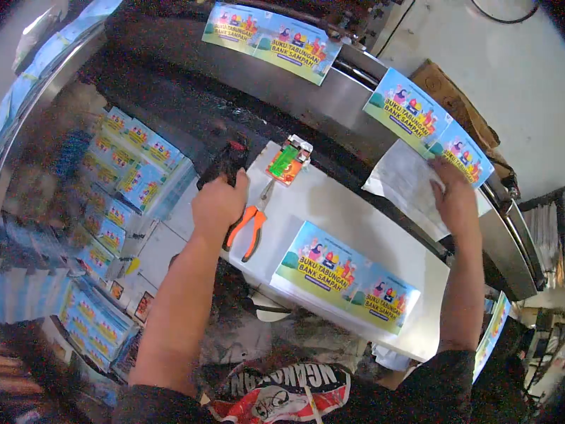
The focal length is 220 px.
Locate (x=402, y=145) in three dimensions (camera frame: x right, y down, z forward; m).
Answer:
(0.245, -0.135, 0.382)

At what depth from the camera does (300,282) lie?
0.371m

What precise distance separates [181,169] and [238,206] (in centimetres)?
68.3

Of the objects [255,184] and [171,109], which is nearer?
[255,184]

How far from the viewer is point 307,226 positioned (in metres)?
0.387

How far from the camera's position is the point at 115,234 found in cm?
76.4

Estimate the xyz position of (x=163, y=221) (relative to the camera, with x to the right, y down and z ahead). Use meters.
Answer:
(-0.586, 0.045, 0.962)

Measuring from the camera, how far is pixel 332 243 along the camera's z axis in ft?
1.267

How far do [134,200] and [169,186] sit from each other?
0.176 metres

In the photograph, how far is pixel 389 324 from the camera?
372mm

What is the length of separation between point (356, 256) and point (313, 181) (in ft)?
0.543

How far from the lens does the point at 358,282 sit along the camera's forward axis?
0.379 metres

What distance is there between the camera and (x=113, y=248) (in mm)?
773

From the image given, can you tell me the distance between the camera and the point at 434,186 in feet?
1.037

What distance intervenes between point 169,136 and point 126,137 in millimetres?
242

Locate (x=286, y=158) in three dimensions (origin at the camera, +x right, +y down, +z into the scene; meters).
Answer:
(0.009, -0.102, 0.410)

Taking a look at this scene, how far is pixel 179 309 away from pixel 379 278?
36.9 cm

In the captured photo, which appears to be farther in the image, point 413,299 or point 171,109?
point 171,109

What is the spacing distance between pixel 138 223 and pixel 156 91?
653 mm

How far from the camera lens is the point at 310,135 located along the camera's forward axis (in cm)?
60.2
